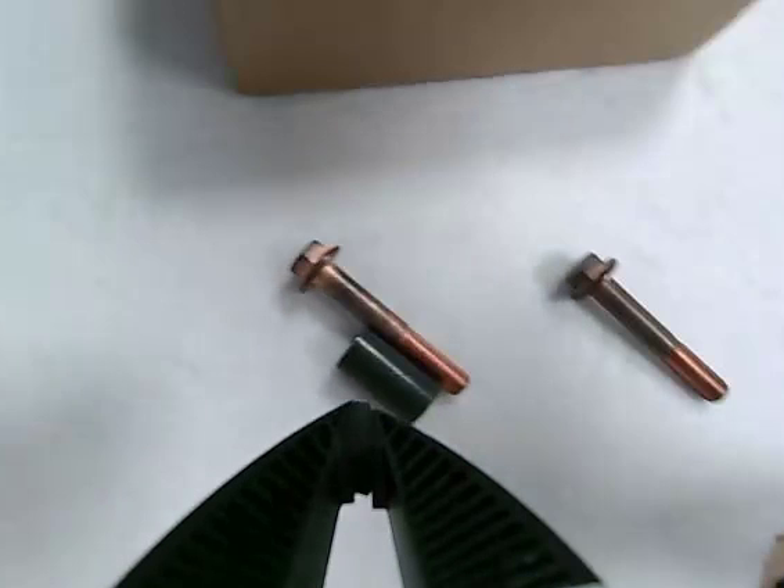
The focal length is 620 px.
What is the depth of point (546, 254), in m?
0.24
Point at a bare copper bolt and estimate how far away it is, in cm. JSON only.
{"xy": [590, 278], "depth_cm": 22.9}
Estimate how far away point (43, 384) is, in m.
0.22
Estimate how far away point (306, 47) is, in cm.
21.3
